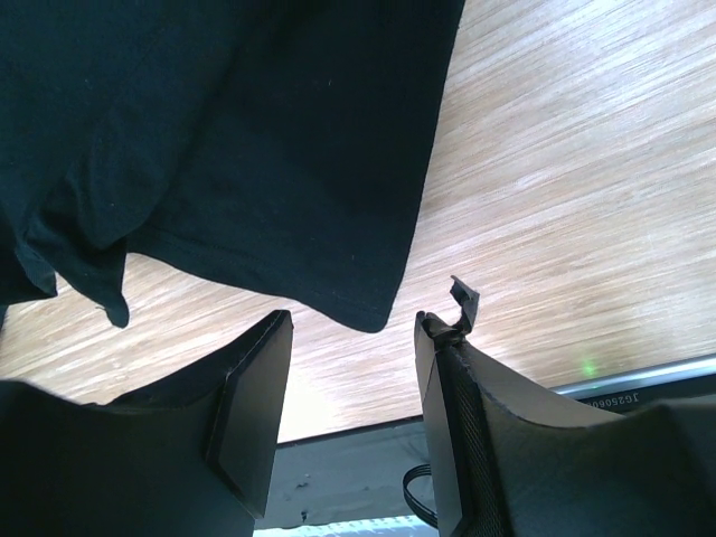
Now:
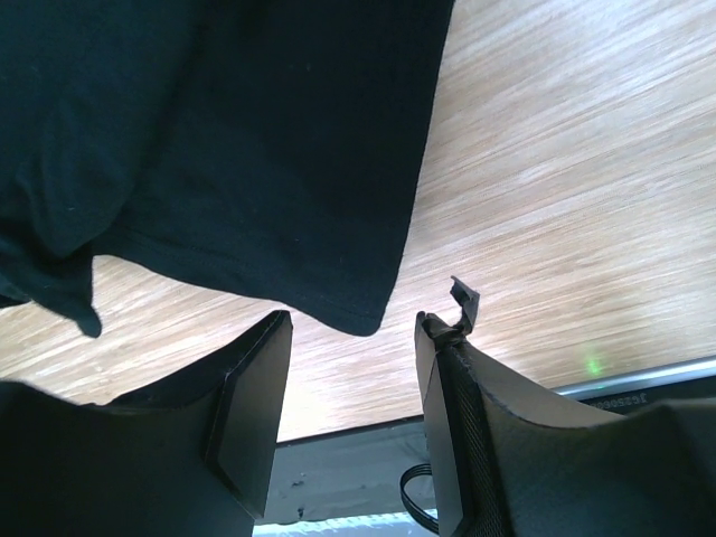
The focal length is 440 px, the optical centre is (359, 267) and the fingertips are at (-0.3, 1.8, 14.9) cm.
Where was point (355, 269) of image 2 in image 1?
[365, 268]
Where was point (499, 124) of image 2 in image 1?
[498, 136]
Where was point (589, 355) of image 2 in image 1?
[583, 355]
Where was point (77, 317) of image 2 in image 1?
[109, 305]
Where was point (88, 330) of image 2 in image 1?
[117, 320]
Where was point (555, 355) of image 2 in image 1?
[552, 354]
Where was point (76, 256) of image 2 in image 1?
[113, 248]
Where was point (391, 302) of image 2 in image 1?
[397, 301]
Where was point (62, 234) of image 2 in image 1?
[102, 227]
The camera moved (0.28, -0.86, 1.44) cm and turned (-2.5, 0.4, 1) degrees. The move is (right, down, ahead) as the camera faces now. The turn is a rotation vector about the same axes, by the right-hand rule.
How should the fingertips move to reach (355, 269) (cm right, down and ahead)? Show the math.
In image 1: (365, 268)
Lens distortion: small
Without the rotation = (365, 268) rotated by (2.5, -0.4, -1) degrees = (362, 249)
Disparity in y = 249 - 269 = -20 px
Pixels from centre = 249 - 267 = -18 px
Depth = (focal length * move down - pixels from centre * move ahead) / disparity = (440 * (-0.86) - (-18) * 1.44) / (-20) = (-378.4 - (-25.92)) / (-20) = -352.48 / (-20) = 17.6 cm
Right of the camera = (x - centre x) * depth / focal length = (355 - 359) * 17.6 / 440 = -0.2 cm
Down from the camera = (y - centre y) * depth / focal length = (269 - 267) * 17.6 / 440 = 0.1 cm
From the fingertips = (right, down, depth) - fingertips = (-0.2, 0.1, 17.6) - (-0.3, 1.8, 14.9) = (0.1, -1.7, 2.7) cm
Would the fingertips close on that exact spot? no
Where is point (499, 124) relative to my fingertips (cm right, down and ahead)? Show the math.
In image 1: (498, 136)
Lens distortion: small
Without the rotation = (498, 136) rotated by (2.5, -0.4, -1) degrees = (494, 113)
Disparity in y = 113 - 124 = -11 px
Pixels from centre = 113 - 267 = -154 px
Depth = (focal length * move down - pixels from centre * move ahead) / disparity = (440 * (-0.86) - (-154) * 1.44) / (-11) = (-378.4 - (-221.76)) / (-11) = -156.64 / (-11) = 14.2 cm
Right of the camera = (x - centre x) * depth / focal length = (499 - 359) * 14.2 / 440 = 4.5 cm
Down from the camera = (y - centre y) * depth / focal length = (124 - 267) * 14.2 / 440 = -4.6 cm
From the fingertips = (right, down, depth) - fingertips = (4.5, -4.6, 14.2) - (-0.3, 1.8, 14.9) = (4.8, -6.4, -0.7) cm
Would the fingertips close on that exact spot? no
